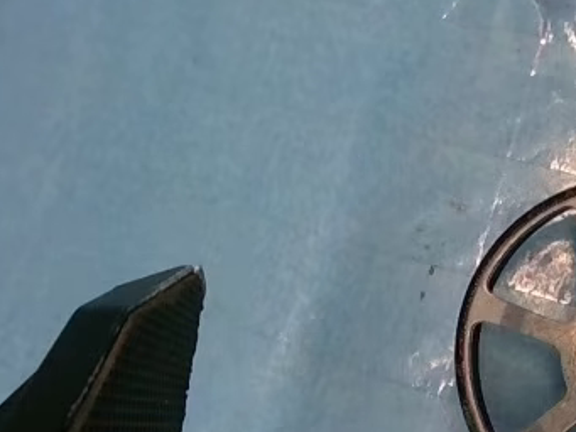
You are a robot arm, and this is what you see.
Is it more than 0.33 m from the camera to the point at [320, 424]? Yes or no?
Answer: No
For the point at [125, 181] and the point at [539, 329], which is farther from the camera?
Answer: point at [125, 181]
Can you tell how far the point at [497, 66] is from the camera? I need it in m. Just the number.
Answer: 0.180
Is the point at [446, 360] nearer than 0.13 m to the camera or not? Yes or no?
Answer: No
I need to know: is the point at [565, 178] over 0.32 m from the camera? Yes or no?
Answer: No
